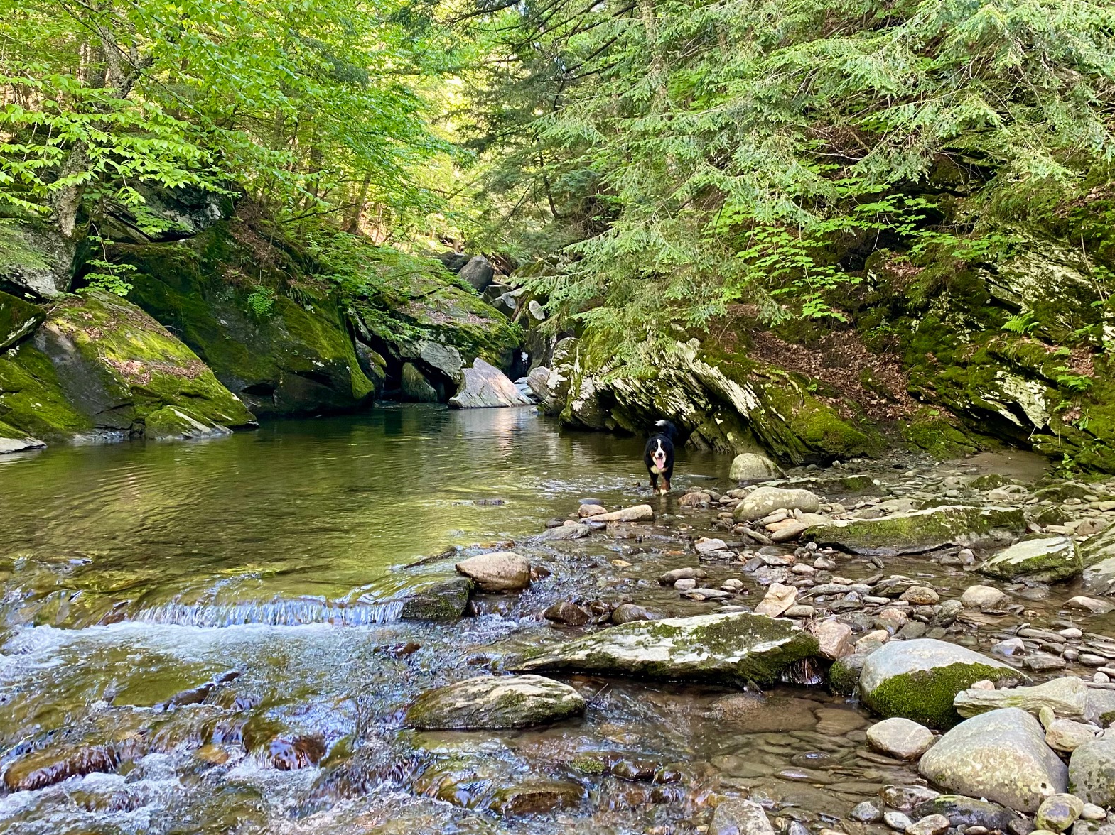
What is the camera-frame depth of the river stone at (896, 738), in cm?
319.3
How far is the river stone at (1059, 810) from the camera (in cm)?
252.1
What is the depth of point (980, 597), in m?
4.699
